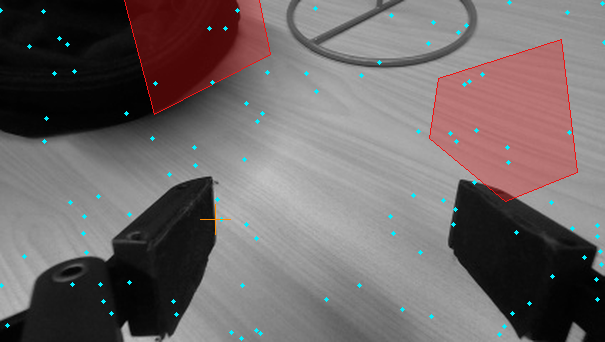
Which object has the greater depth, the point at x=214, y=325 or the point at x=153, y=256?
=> Seen from the camera, of the point at x=214, y=325 and the point at x=153, y=256 the further one is the point at x=214, y=325.
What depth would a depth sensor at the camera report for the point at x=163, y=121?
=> The point at x=163, y=121 sits 21.0 centimetres from the camera.
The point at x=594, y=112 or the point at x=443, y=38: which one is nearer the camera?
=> Comparing the point at x=594, y=112 and the point at x=443, y=38, the smaller distance from the camera belongs to the point at x=594, y=112.
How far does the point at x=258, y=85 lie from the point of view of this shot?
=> The range from the camera to the point at x=258, y=85 is 22.4 centimetres.
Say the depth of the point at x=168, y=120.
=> As far as I can tell, the point at x=168, y=120 is 21.0 centimetres from the camera.
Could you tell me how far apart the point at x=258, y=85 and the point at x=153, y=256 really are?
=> A string stretched from the point at x=258, y=85 to the point at x=153, y=256 would measure 18.0 centimetres.
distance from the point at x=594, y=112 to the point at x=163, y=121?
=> Measured in 3D, the distance from the point at x=594, y=112 to the point at x=163, y=121 is 27.3 centimetres.
